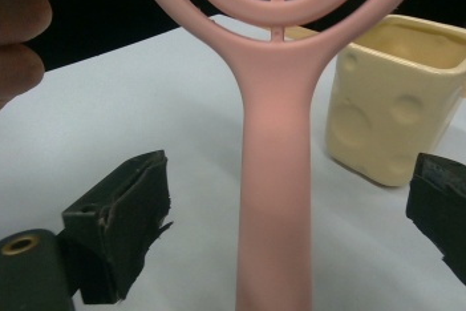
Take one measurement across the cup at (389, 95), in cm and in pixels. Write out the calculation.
Actual span ~ 13.0 cm
Edge pixels: (350, 167), (430, 22)
Span in pixels = sqrt((430 - 350)**2 + (167 - 22)**2) = 166 px
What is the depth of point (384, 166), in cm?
22.5
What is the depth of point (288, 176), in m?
0.100
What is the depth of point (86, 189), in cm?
25.4
